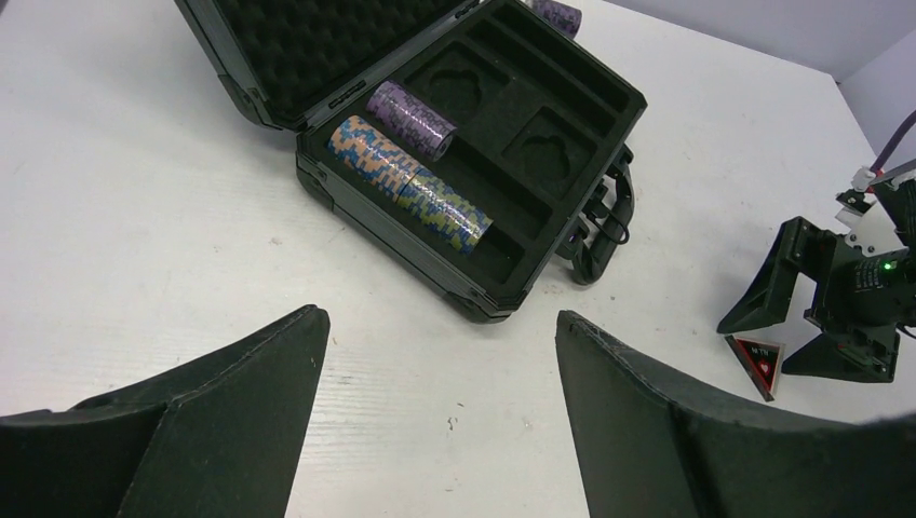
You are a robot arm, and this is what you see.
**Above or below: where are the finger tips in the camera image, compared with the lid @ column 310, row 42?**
In the camera image, the finger tips are below the lid @ column 310, row 42.

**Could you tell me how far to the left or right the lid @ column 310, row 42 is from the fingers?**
Roughly 4.4 inches to the left.

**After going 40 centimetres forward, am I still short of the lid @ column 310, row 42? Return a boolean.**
False

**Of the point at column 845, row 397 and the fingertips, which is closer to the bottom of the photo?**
The point at column 845, row 397 is nearer the bottom of the photo than the fingertips.

